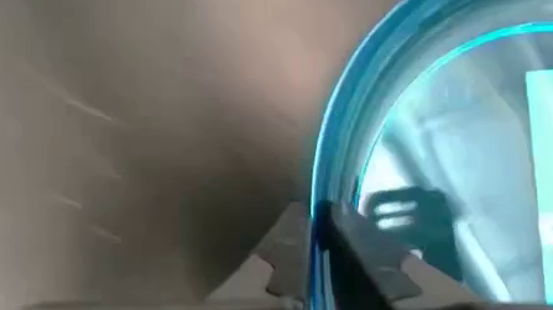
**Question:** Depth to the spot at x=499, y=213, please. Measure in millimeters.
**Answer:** 115

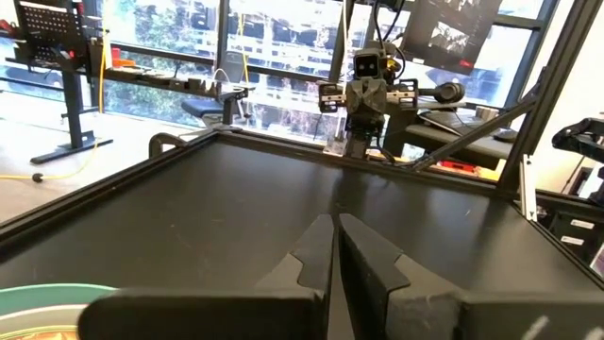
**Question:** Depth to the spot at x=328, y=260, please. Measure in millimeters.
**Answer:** 71

